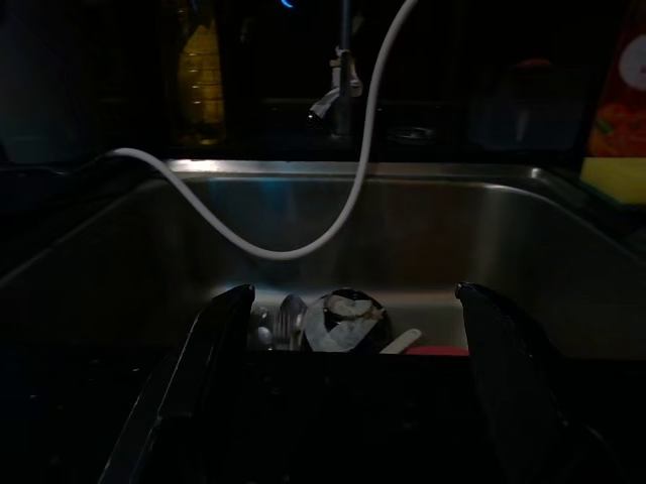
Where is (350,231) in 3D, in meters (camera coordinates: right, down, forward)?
(0.037, -0.004, 0.566)

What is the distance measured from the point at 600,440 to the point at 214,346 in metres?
0.065

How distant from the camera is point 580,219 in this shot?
16.94 inches

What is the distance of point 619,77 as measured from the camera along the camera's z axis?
1.466 ft

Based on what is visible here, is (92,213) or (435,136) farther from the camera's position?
(435,136)

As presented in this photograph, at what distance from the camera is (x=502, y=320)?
8.8 cm

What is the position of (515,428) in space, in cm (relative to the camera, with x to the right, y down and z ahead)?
(3.7, 3.7, 7.8)

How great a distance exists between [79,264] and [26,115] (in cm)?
18.1

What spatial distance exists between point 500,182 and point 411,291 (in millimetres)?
195

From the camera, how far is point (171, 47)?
53.5 cm

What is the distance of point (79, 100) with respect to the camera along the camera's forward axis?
44.5 cm

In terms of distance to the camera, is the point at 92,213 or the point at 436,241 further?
the point at 436,241

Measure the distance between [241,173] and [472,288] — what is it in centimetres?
46.9

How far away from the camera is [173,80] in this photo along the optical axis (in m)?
0.553

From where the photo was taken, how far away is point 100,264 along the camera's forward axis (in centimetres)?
40.5

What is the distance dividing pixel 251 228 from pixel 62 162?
9.17 inches

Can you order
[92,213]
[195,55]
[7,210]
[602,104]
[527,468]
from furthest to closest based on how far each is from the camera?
1. [195,55]
2. [602,104]
3. [92,213]
4. [7,210]
5. [527,468]

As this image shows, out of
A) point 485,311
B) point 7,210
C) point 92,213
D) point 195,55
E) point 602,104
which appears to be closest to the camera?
point 485,311

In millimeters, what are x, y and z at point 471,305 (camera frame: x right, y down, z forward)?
(38, 18, 105)

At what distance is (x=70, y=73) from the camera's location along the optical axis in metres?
0.430

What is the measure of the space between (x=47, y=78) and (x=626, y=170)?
57.0 cm

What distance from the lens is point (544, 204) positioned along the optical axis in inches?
19.12

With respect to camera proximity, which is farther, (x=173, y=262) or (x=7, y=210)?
(x=173, y=262)
